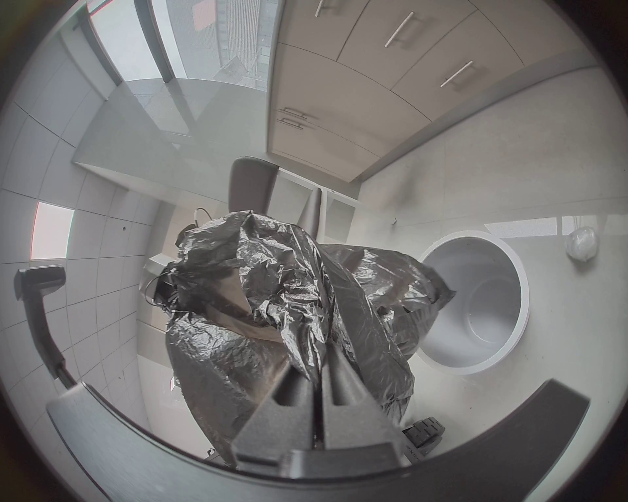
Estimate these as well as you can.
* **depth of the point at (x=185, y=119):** 90.3 centimetres.
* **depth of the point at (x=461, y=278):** 31.8 centimetres.
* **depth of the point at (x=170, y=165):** 90.1 centimetres.
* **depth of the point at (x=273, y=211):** 112.6 centimetres.
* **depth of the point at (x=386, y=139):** 70.9 centimetres.
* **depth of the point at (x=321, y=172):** 121.0 centimetres.
